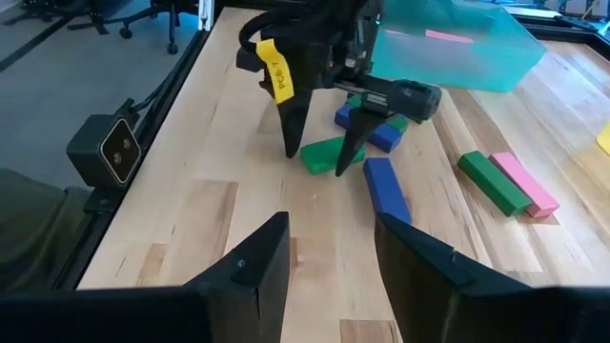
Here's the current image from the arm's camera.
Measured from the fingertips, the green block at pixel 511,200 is twenty-six centimetres away.
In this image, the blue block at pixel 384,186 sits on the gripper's right.
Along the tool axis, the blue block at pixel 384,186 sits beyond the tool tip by seventeen centimetres.
